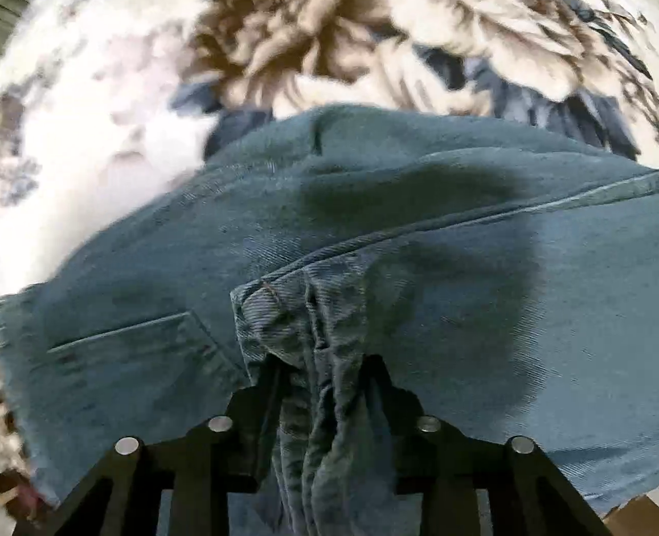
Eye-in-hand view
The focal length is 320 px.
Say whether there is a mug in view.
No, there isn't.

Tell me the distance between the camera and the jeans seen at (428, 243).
12.2 centimetres.

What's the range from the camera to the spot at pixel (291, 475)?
10.7 centimetres.

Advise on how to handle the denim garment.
Grip a thick fold firmly and lift it slowly so the fabric doesn't slip or snag.

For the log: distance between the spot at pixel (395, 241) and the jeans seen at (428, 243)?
1.4 centimetres.

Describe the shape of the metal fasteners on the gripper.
They look round, like small flat discs.

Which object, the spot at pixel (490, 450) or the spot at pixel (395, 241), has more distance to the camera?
The spot at pixel (395, 241).

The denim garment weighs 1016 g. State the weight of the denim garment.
The denim garment weighs 1016 g.

